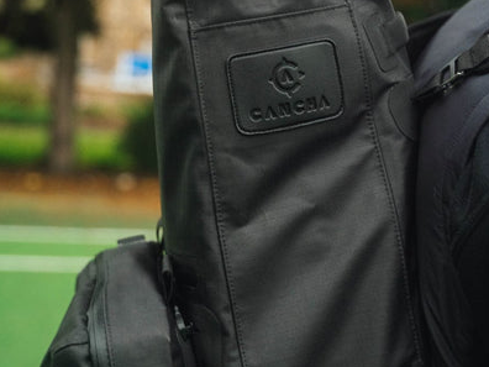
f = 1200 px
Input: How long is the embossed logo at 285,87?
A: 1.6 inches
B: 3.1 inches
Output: B
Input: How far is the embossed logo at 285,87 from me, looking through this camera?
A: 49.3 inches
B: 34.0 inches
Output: B
